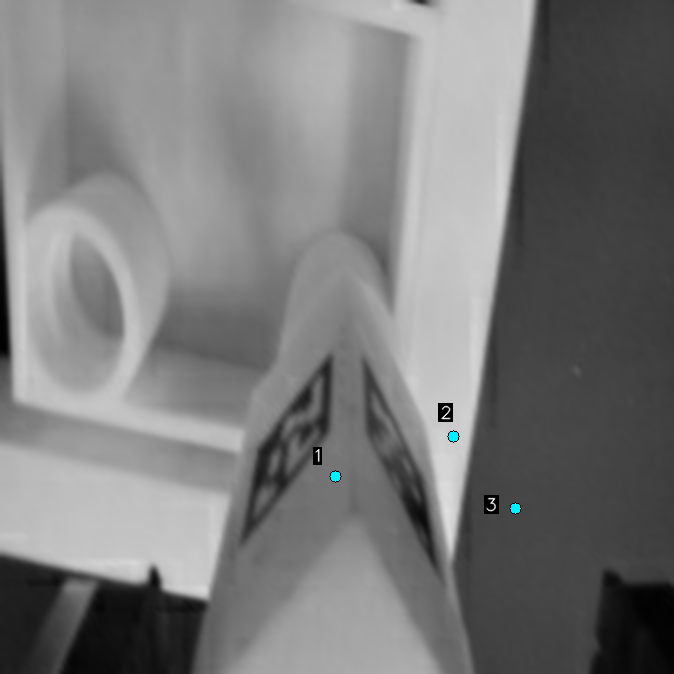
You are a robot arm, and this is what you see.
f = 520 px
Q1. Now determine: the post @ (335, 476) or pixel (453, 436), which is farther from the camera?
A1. pixel (453, 436)

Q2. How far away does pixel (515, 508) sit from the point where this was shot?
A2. 180 millimetres

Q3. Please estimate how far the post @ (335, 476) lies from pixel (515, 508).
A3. 125 millimetres

